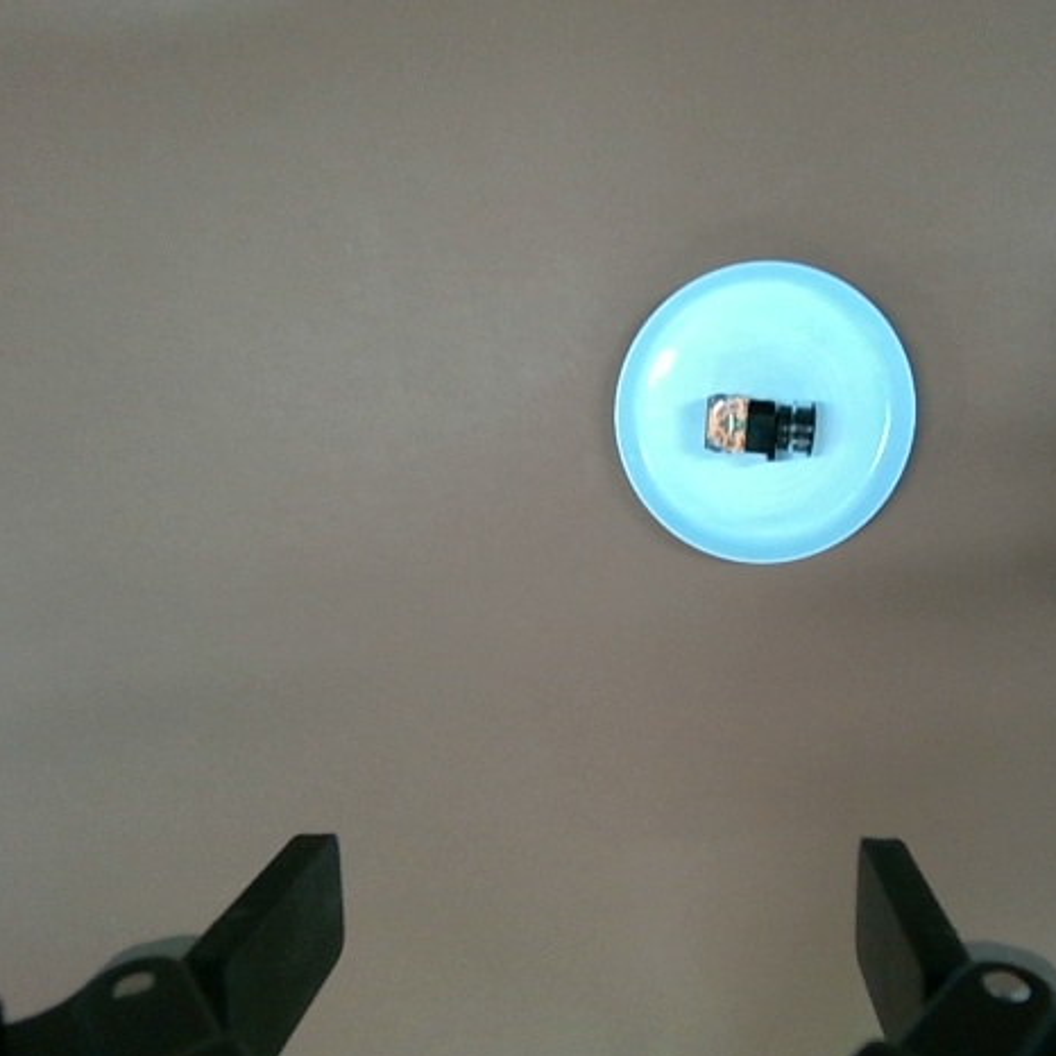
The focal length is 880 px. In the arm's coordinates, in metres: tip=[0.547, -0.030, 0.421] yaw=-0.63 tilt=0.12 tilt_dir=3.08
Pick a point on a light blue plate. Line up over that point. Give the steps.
Light blue plate: pixel (771, 329)
Where the gripper would land: (705, 552)
Offset right in the picture: about 0.042 m
Offset up in the picture: about 0.139 m
Picture right, in the arm's axes = (cos(yaw), sin(yaw)) = (cos(-0.63), sin(-0.63)) = (0.808, -0.589)
Picture up, in the arm's axes = (-sin(yaw), cos(yaw)) = (0.589, 0.808)
Move = offset right * picture right + offset up * picture up = 0.042 * (0.808, -0.589) + 0.139 * (0.589, 0.808) = (0.116, 0.088) m
Target = tip + move = (0.547, -0.030) + (0.116, 0.088) = (0.663, 0.058) m
Length of the move = sqrt(0.116^2 + 0.088^2) = 0.146 m
Lined up to begin with (within 0.02 m)? 0.146 >= 0.02, so no
